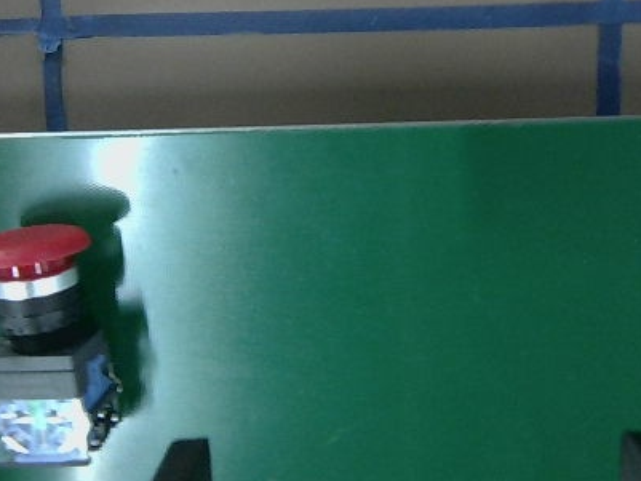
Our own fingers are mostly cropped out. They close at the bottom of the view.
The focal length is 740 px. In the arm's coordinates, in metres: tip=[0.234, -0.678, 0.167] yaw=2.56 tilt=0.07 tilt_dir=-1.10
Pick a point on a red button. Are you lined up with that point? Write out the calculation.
Red button: pixel (31, 251)
Going straight down, the gripper lands at: (411, 334)
Error right in the picture ~ -0.124 m
Error up in the picture ~ 0.034 m
Picture right, in the arm's axes = (cos(yaw), sin(yaw)) = (cos(2.56), sin(2.56)) = (-0.836, 0.549)
Picture up, in the arm's axes = (-sin(yaw), cos(yaw)) = (-0.549, -0.836)
Move = error right * picture right + error up * picture up = -0.124 * (-0.836, 0.549) + 0.034 * (-0.549, -0.836) = (0.085, -0.097) m
Target = tip + move = (0.234, -0.678) + (0.085, -0.097) = (0.319, -0.775) m
Distance to move = sqrt(0.085**2 + (-0.097)**2) = 0.129 m
Lined up (within 0.02 m)? 0.129 >= 0.02, so no
